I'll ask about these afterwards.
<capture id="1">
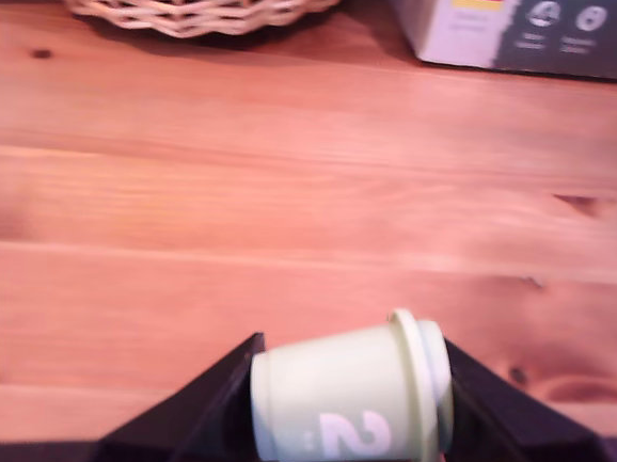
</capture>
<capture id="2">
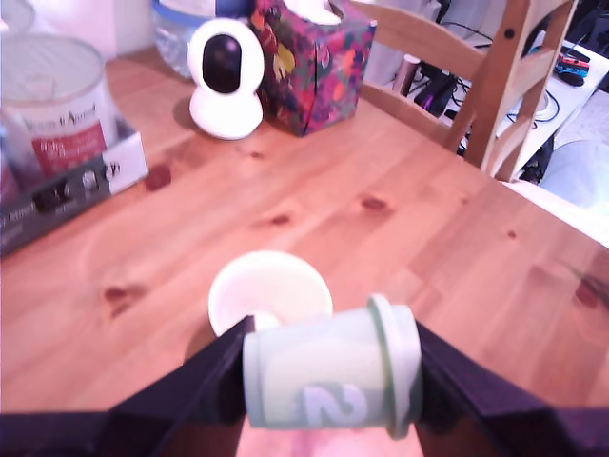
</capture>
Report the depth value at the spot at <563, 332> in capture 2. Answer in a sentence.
The z-distance from the camera to the spot at <563, 332> in capture 2 is 40.1 cm.

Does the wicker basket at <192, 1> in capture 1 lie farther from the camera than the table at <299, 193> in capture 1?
yep

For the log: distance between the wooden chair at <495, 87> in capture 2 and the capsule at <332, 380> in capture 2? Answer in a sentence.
The vector from the wooden chair at <495, 87> in capture 2 to the capsule at <332, 380> in capture 2 has a length of 67.5 cm.

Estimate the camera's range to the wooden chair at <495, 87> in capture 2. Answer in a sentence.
The distance between the lens and the wooden chair at <495, 87> in capture 2 is 65.9 cm.

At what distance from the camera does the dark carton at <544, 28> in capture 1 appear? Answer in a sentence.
Looking through the camera, the dark carton at <544, 28> in capture 1 is about 25.3 cm away.

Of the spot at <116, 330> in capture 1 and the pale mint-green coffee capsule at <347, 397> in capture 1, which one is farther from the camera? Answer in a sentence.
Comparing the pale mint-green coffee capsule at <347, 397> in capture 1 with the spot at <116, 330> in capture 1, the object at greater depth is the spot at <116, 330> in capture 1.

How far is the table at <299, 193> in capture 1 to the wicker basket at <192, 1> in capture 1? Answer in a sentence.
The direct distance between the table at <299, 193> in capture 1 and the wicker basket at <192, 1> in capture 1 works out to 11.1 cm.

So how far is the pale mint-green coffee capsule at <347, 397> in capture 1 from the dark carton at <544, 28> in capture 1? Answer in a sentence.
A string stretched from the pale mint-green coffee capsule at <347, 397> in capture 1 to the dark carton at <544, 28> in capture 1 would measure 23.7 cm.

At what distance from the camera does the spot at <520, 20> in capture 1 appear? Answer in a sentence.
Along the camera's viewing axis, the spot at <520, 20> in capture 1 is 25.0 cm out.

